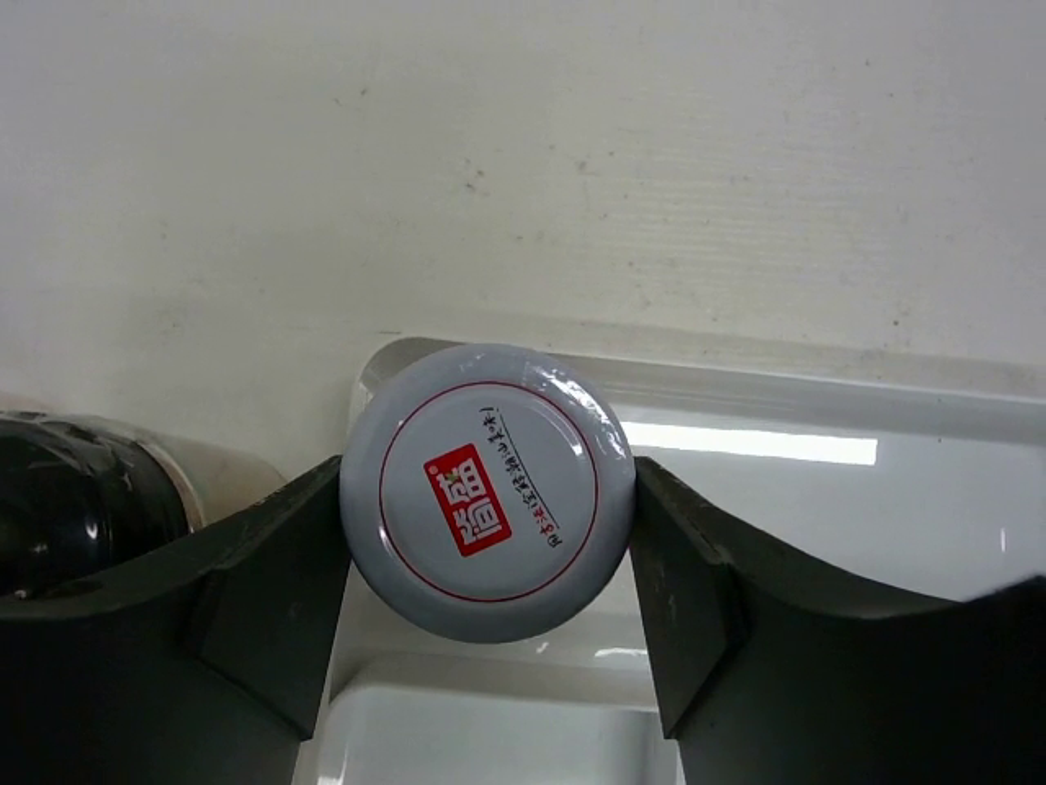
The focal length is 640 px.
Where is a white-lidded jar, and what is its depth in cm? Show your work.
Pixel: (487, 470)
Endpoints: (487, 345), (487, 641)
Apparent size = 641 - 345 = 296 px
Real size ≈ 5.7 cm
Distance from the camera = focal length * real size / apparent size = 640 * 5.7 / 296 = 12.3 cm
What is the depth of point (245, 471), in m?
0.23
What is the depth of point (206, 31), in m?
0.26
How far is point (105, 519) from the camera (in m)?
0.12
